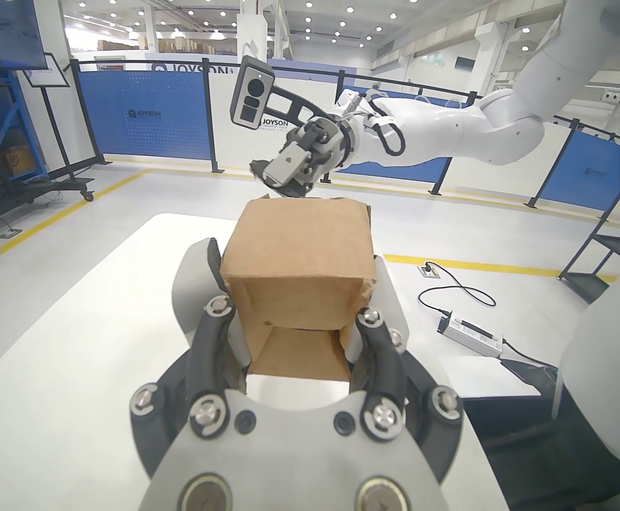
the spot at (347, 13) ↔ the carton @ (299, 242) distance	767 centimeters
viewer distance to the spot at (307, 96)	245 centimeters
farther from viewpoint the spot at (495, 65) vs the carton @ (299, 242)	The spot at (495, 65)
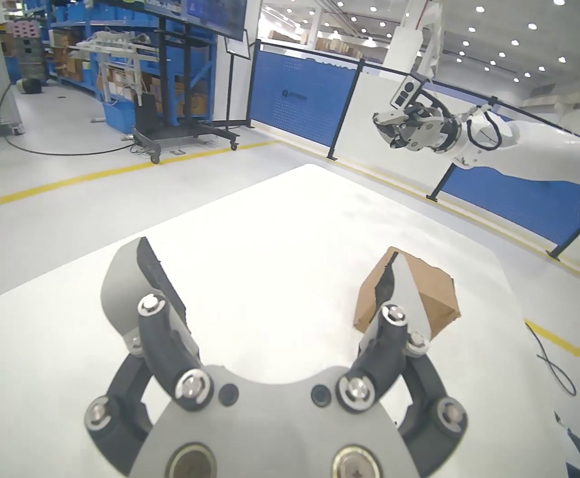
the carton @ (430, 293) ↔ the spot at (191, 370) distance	24 centimeters
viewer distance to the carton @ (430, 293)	22 centimeters
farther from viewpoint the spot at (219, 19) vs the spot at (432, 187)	The spot at (432, 187)
